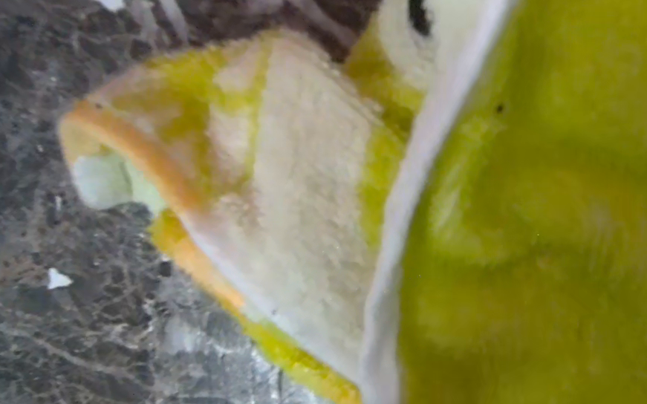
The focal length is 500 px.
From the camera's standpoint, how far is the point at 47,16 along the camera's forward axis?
0.146 m

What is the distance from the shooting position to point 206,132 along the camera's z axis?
0.095 metres

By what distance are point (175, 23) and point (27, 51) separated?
0.046m

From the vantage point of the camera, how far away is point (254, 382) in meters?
0.143

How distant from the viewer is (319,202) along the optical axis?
0.085 meters

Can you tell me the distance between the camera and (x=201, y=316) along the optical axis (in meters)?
0.146

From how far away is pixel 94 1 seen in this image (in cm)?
13.9

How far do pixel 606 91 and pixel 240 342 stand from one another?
10.9 centimetres

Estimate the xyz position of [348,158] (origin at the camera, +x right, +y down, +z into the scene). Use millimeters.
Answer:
(5, -7, 84)

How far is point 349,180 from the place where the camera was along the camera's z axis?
3.30 inches

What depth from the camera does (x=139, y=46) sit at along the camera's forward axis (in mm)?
136

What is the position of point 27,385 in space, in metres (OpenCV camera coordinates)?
(-0.087, 0.053, 0.181)

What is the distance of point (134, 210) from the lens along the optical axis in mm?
147

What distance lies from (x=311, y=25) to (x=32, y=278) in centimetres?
11.1

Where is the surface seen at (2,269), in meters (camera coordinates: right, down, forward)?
(-0.090, 0.019, 0.174)

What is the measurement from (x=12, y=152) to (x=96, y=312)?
0.046 meters

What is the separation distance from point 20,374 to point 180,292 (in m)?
0.069
